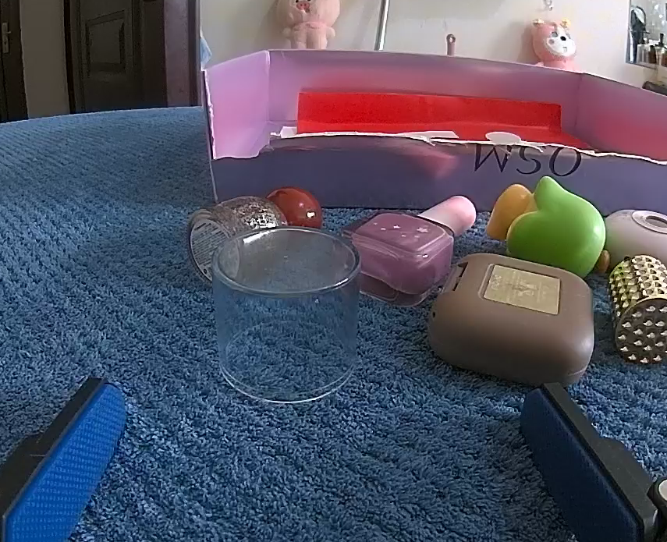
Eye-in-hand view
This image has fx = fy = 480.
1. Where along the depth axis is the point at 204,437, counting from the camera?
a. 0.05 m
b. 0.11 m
b
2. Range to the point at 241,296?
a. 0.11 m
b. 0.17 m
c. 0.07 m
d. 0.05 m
a
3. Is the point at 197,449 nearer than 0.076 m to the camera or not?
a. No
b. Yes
a
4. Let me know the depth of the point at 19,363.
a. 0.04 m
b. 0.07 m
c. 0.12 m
c
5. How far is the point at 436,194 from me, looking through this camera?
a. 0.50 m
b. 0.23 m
b
